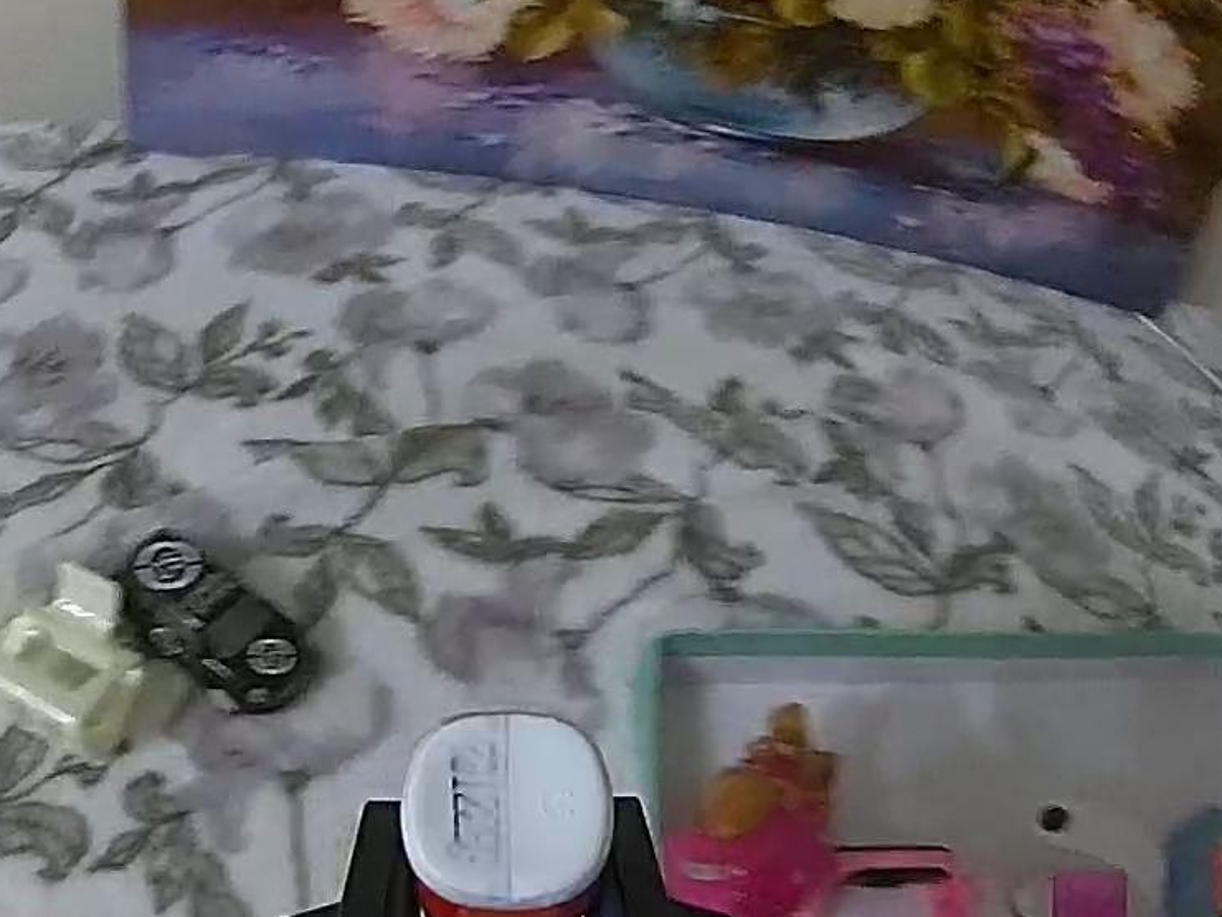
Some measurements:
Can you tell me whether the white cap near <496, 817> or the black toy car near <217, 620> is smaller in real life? the white cap
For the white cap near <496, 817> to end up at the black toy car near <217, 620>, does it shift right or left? left
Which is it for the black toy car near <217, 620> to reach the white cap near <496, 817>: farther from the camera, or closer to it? closer
